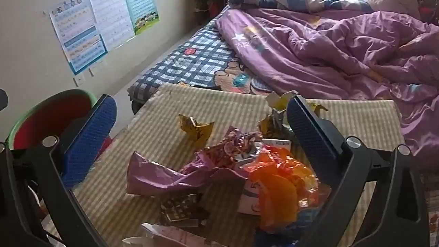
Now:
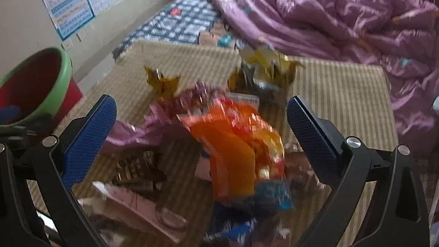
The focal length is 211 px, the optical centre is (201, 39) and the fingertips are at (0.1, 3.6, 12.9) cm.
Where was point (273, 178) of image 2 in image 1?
[311, 206]
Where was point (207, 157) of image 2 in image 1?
[252, 195]
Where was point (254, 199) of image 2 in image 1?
[295, 224]
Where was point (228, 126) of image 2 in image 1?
[275, 169]
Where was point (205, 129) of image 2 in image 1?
[259, 173]
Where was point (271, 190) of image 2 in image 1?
[309, 215]
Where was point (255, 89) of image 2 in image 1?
[284, 132]
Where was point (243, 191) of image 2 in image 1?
[287, 219]
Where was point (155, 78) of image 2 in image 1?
[190, 125]
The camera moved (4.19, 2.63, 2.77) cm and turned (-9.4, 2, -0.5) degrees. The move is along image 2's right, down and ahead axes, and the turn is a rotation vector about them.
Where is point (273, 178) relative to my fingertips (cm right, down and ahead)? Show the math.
In image 1: (311, 206)
Lens distortion: too large to triangulate
Depth by eye ≈ 13.8 cm
Right of the camera ≈ 5.9 cm
Down from the camera ≈ 11.4 cm
Offset = (right, down, depth) − fingertips = (5.9, 11.4, 13.8) − (0.1, 3.6, 12.9) = (5.8, 7.8, 0.9) cm
Is that point where the fingertips would close? no
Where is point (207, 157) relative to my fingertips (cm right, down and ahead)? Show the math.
In image 1: (252, 195)
Lens distortion: too large to triangulate
Depth by eye ≈ 20.2 cm
Right of the camera ≈ 0.7 cm
Down from the camera ≈ 12.7 cm
Offset = (right, down, depth) − fingertips = (0.7, 12.7, 20.2) − (0.1, 3.6, 12.9) = (0.6, 9.1, 7.3) cm
Is that point where the fingertips would close? no
